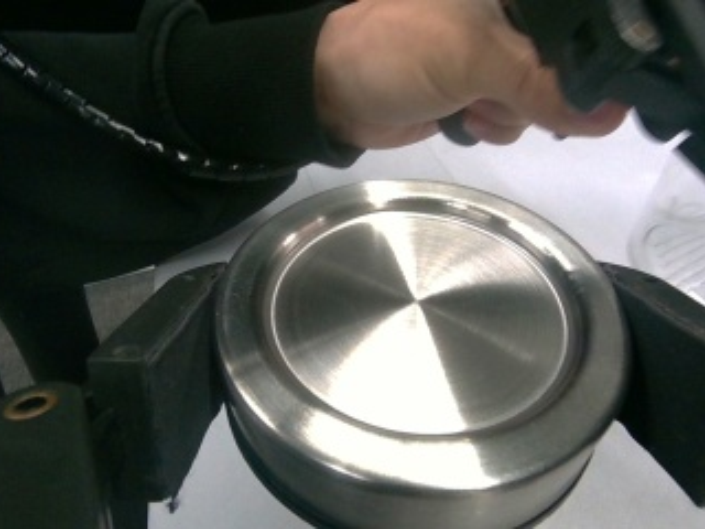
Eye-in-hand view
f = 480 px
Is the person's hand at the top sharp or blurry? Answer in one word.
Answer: Blurry
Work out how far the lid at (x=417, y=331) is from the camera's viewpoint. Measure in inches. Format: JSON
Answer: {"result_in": 3.0}
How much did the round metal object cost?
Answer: Can't tell from the photo.
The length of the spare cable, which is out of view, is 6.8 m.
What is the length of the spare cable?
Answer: The spare cable is 6.8 m long.
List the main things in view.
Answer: Round metal object, dark gripper jaws, hand, dark sleeve, white surface
